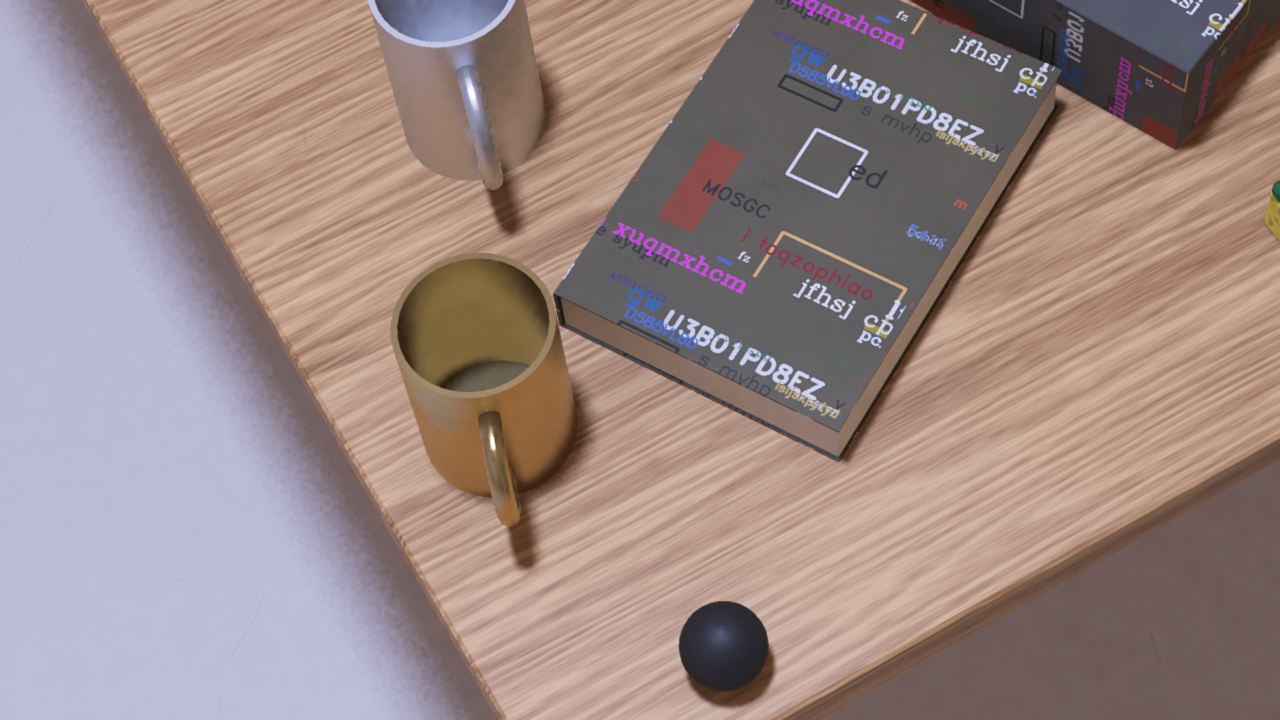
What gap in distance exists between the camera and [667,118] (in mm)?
1363

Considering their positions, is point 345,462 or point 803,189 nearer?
point 803,189

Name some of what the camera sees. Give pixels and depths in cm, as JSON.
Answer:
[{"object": "mug", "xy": [483, 348], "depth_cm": 128.7}]

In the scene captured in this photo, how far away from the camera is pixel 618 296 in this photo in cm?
127.9

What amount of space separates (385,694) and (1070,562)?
0.789m

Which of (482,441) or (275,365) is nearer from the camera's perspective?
(482,441)

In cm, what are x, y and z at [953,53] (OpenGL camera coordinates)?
(15.3, 14.9, -133.0)

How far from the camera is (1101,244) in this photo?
4.296 ft

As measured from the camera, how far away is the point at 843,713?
6.195 feet

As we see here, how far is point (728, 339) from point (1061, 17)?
0.745 feet

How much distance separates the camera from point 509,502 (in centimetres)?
119.6

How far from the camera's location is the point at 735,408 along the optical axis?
1.281 meters

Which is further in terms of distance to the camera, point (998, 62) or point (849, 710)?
point (849, 710)

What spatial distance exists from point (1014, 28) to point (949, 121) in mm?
67

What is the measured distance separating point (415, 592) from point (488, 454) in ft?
2.583

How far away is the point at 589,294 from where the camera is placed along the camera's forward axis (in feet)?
4.203

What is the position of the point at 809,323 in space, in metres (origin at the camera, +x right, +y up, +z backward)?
(0.079, 0.017, -1.265)

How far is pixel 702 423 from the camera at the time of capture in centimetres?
128.0
